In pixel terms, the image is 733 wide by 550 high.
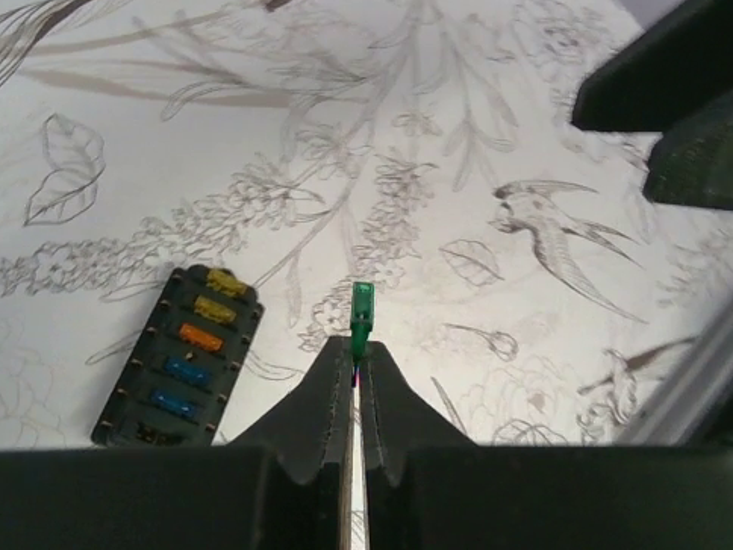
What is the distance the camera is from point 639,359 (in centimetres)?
44.0

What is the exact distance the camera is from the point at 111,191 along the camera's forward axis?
0.315 metres

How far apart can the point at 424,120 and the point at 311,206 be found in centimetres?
12.4

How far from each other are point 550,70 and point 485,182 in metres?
0.157

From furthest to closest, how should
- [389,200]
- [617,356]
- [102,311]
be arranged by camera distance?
[617,356] → [389,200] → [102,311]

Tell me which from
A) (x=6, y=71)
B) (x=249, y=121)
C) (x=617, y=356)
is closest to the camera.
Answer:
(x=6, y=71)

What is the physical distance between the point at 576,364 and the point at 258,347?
0.225m

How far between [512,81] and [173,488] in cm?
50.6

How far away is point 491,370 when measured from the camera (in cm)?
37.9

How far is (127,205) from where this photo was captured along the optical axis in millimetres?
316

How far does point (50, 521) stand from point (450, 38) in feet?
1.631

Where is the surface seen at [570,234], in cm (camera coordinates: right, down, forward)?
(15.6, -3.1, 45.5)

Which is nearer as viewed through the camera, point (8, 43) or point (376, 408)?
point (376, 408)

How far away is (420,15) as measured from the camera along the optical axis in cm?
47.2

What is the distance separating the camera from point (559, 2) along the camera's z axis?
1.843ft

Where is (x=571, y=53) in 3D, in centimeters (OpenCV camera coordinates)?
(18.7, -20.2, 54.2)

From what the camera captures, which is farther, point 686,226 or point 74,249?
point 686,226

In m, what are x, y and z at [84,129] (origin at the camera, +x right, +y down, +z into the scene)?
(-0.154, -0.079, 0.320)

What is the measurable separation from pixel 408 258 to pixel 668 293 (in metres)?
0.242

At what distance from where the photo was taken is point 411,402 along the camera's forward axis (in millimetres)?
100

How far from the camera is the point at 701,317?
489 mm

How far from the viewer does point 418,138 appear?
0.423m

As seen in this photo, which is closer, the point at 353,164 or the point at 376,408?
the point at 376,408
